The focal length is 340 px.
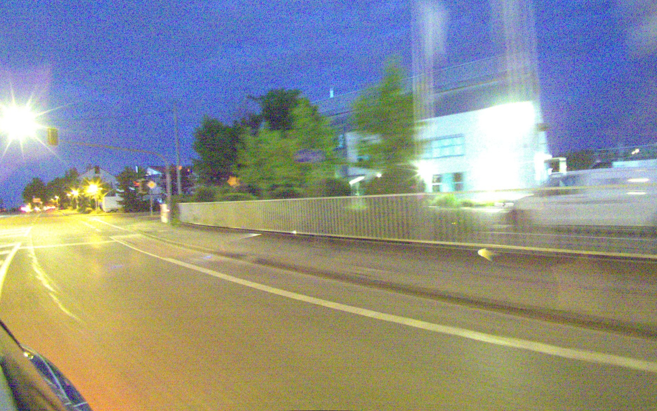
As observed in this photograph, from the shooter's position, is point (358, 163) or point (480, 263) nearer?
point (480, 263)

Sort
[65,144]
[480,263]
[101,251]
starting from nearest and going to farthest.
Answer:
[480,263]
[101,251]
[65,144]

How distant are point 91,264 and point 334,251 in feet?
22.4

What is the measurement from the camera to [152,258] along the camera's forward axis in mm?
10572

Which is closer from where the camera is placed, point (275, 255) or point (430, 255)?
point (430, 255)

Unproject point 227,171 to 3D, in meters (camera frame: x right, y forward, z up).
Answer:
(-7.41, 26.32, 2.43)

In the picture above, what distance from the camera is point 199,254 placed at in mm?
11452

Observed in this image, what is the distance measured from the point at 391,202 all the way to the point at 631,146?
202 feet

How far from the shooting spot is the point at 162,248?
13.4 m

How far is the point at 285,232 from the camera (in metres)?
12.4

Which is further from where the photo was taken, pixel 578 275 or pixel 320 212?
pixel 320 212

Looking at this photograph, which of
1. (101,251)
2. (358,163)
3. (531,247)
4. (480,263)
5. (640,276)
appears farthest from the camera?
(101,251)

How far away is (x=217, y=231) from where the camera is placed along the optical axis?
16701mm

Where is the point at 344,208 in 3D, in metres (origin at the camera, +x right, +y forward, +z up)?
(0.72, 11.78, -0.13)

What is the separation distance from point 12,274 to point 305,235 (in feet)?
25.5

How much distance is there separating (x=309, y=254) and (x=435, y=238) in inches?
135

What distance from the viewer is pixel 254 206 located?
14462 millimetres

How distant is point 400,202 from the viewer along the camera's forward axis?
8.82 metres

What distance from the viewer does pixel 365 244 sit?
958cm

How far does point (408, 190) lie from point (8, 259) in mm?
12811

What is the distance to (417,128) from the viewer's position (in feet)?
33.8

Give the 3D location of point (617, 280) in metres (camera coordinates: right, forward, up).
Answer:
(4.63, 5.38, -1.16)

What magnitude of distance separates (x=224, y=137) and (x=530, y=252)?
23623 mm
